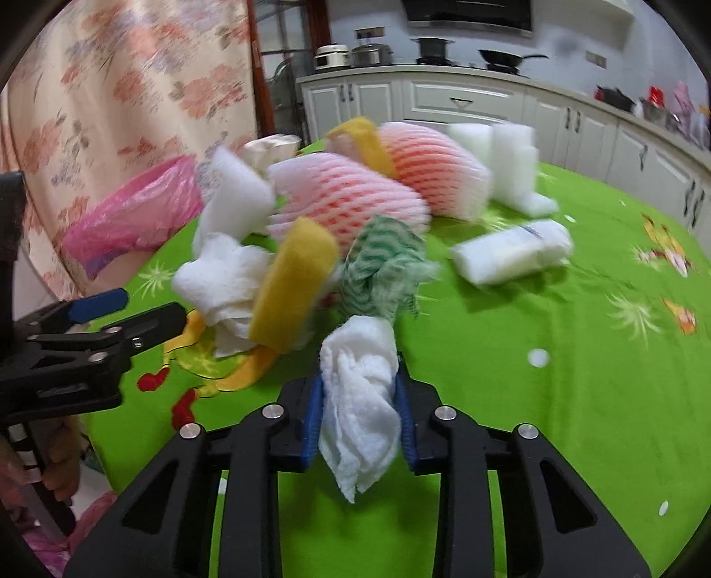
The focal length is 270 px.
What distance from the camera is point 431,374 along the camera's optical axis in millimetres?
136

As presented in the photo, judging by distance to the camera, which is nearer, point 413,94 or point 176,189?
point 176,189

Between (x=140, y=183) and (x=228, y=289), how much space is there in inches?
17.30

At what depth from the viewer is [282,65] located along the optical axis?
155.1 centimetres

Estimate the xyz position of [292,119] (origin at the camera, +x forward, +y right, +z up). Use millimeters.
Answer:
(1884, -533, 1432)

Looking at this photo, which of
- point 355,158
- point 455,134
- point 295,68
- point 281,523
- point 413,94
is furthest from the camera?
point 295,68

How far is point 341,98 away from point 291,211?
6.054 feet

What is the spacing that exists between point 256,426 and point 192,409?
10.2 cm

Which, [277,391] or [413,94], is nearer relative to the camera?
[277,391]

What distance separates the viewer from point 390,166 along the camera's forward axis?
0.699 feet

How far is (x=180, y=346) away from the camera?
170 mm

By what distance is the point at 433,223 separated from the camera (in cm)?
23.1

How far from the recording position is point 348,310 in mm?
127

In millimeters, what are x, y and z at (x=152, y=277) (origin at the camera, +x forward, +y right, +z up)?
(240, -225, 19)

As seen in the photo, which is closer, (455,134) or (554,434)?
(554,434)

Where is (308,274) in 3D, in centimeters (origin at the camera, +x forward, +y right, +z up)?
(12.6, -2.2, 0.9)

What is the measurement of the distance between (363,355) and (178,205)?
33.3 centimetres

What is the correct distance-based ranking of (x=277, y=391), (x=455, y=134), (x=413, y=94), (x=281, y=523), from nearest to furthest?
1. (x=281, y=523)
2. (x=277, y=391)
3. (x=455, y=134)
4. (x=413, y=94)

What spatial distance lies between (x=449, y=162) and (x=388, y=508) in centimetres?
23.0

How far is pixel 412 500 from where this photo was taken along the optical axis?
9.3 centimetres

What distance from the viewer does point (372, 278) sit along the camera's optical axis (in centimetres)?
11.7

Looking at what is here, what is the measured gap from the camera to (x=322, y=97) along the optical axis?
5.144 feet

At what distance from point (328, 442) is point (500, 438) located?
6.0 centimetres
